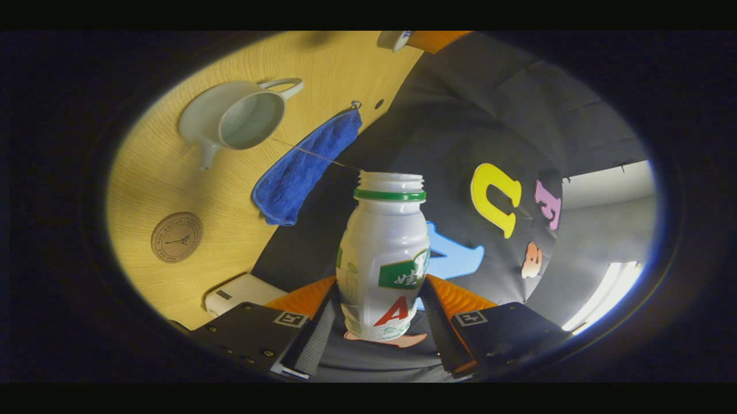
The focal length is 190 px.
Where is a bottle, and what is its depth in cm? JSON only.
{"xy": [382, 260], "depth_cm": 9.7}
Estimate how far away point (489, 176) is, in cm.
58.3
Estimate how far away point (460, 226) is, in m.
0.60
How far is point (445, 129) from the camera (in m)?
0.59
